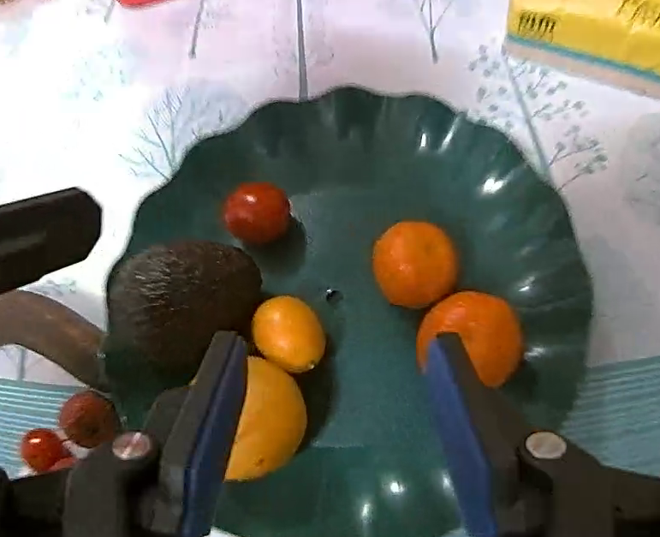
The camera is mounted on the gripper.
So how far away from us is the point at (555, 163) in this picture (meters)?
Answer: 0.274 m.
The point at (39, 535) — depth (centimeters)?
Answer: 6.6 cm.
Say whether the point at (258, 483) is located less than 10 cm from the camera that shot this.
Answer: No.
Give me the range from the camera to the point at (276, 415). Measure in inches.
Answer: 8.1 in.
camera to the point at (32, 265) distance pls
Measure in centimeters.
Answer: 10.2 cm.
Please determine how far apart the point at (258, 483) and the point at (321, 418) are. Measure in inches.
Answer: 1.7 in.
